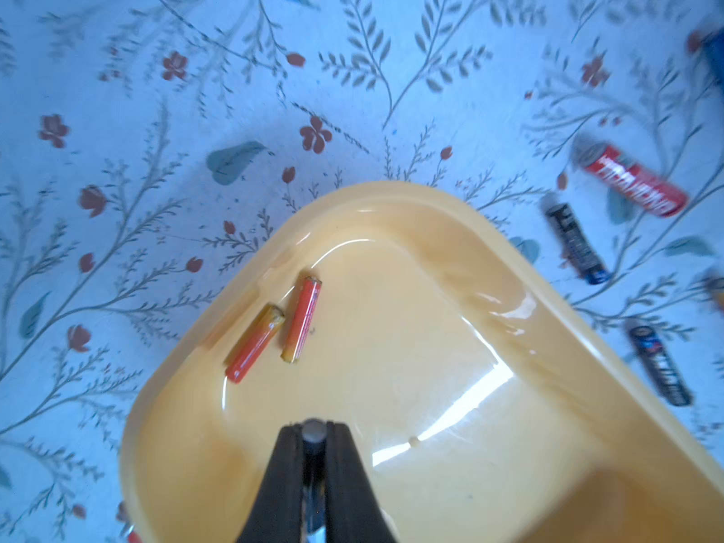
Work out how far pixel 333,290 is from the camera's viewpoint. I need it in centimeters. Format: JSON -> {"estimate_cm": 16.5}
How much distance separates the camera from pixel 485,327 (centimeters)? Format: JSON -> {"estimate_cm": 17.3}
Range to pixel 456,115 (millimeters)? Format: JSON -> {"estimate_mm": 162}
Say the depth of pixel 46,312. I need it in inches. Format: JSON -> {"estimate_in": 6.0}
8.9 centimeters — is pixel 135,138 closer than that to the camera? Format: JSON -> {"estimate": false}
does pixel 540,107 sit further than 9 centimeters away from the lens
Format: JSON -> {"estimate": true}
